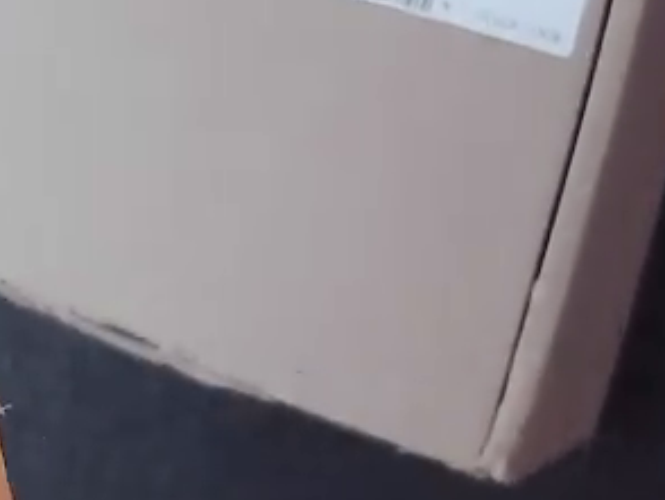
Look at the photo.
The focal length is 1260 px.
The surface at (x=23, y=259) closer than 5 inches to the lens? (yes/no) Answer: No.
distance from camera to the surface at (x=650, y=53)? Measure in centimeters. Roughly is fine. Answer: 24 centimeters.
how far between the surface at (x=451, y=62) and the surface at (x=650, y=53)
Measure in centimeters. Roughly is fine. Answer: 4 centimeters.
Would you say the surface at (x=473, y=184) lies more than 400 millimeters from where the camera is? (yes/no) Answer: No.
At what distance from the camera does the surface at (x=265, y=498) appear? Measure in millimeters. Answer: 347 millimeters.
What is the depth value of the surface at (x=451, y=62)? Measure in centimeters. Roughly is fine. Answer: 23 centimeters.
